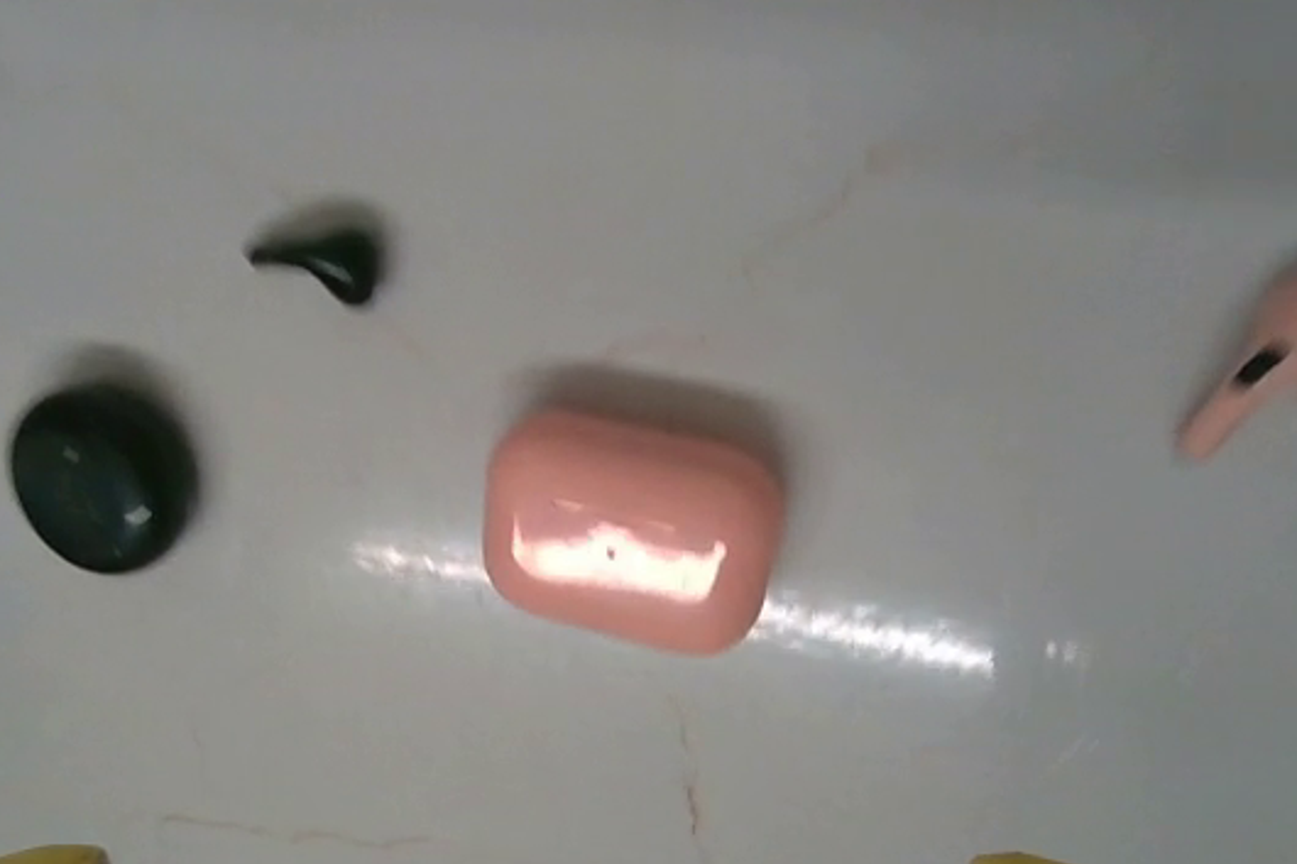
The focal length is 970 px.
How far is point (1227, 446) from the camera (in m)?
0.165
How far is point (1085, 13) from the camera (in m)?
0.149
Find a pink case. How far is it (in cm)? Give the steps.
Location: (630, 532)
Edges: (487, 504), (773, 562)
Apparent size = sqrt((773 - 487)**2 + (562 - 504)**2) = 292 px
Physical size ~ 5.8 cm
Distance from the camera = focal length * physical size / apparent size = 970 * 5.8 / 292 = 19.3 cm
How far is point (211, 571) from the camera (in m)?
0.255
